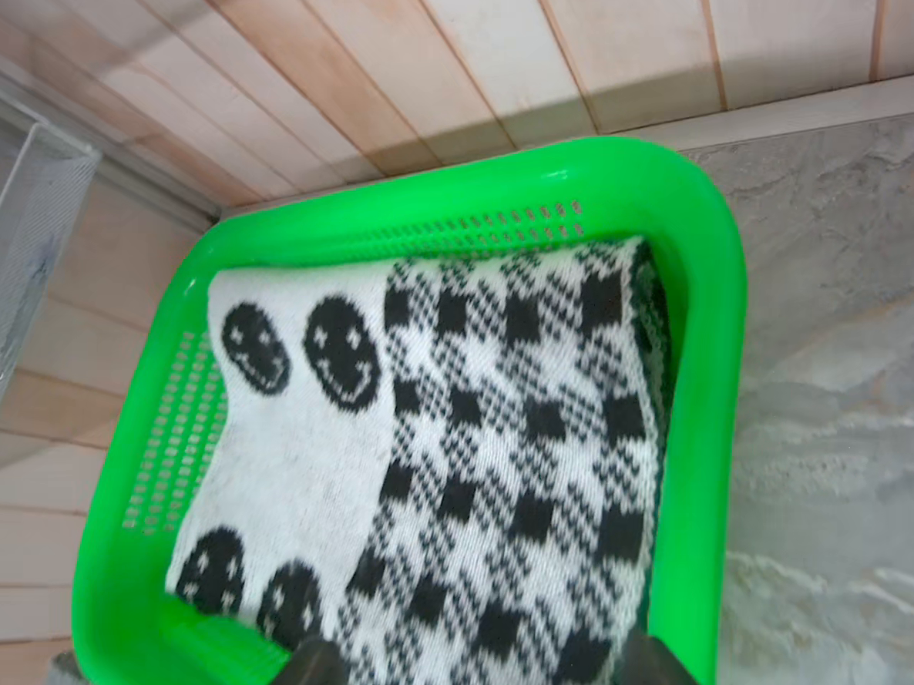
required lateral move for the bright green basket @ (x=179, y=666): left
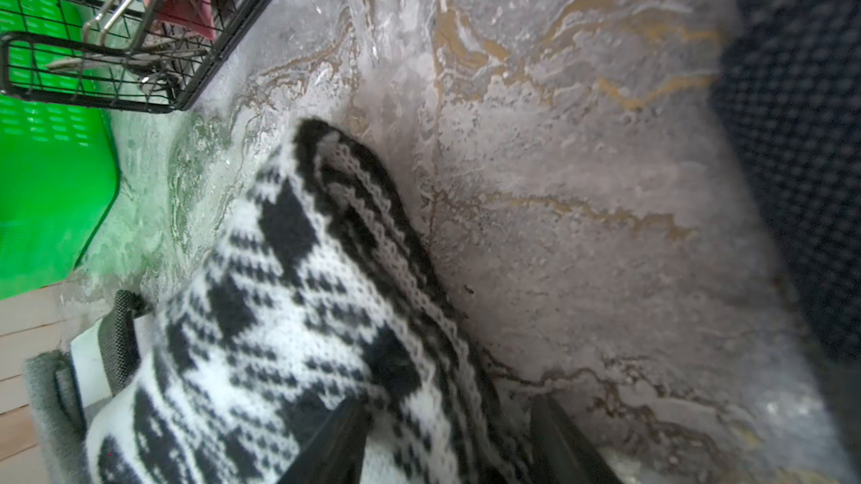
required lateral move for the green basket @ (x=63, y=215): left
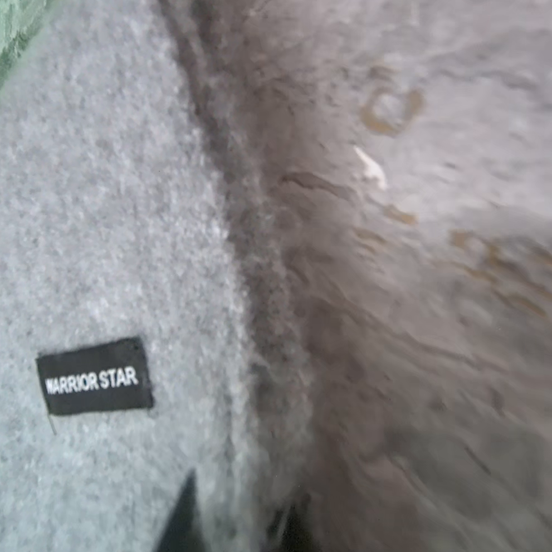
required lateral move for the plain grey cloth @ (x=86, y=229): left
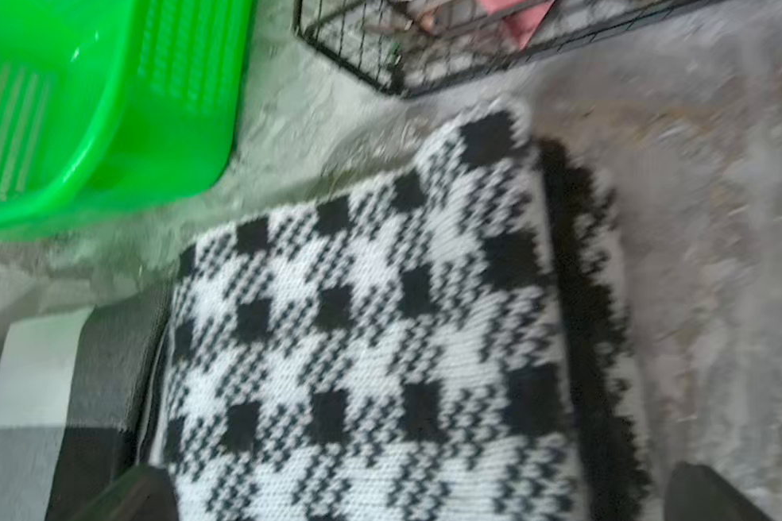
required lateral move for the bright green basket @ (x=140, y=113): left
